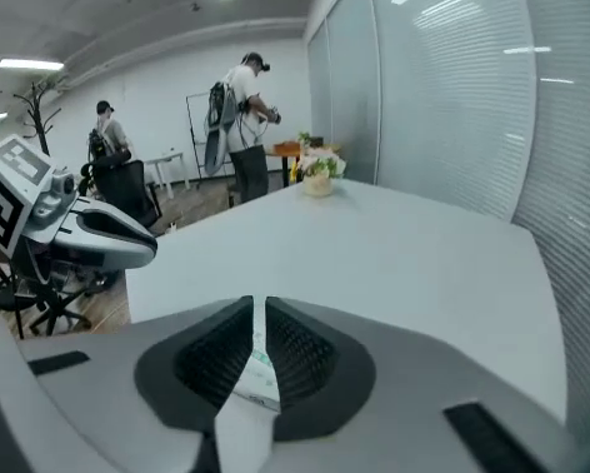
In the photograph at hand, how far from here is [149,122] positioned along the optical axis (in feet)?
9.118

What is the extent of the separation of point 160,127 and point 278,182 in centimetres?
279.1

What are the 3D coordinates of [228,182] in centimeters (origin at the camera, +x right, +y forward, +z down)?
(-138.2, 365.5, -112.6)

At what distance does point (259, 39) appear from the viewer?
235.1cm

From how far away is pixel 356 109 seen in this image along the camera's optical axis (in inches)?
63.96

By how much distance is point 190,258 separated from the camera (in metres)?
0.443

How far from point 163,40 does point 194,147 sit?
2132 mm

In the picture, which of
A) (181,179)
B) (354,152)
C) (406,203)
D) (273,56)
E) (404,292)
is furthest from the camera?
(181,179)

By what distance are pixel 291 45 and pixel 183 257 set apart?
4.138 meters

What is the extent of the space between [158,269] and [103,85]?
216.27 inches

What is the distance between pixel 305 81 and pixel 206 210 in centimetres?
300.0

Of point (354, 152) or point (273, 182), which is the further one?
point (273, 182)

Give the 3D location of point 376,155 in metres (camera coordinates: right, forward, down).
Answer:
(0.727, 1.520, -0.669)

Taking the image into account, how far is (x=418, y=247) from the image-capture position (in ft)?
1.611

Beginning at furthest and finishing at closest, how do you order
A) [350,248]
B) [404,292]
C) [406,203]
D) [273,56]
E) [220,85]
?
1. [273,56]
2. [220,85]
3. [406,203]
4. [350,248]
5. [404,292]

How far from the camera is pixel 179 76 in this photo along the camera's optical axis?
2451 millimetres

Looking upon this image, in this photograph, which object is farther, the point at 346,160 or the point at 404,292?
the point at 346,160

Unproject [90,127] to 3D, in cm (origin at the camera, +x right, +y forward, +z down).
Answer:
(-493.6, 247.8, -255.2)

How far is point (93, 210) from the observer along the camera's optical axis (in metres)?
0.136

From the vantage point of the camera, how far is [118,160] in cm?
131.1

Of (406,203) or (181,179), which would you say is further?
(181,179)

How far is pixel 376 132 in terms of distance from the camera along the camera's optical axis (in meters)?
1.423

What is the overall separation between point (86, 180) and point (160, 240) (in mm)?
1870
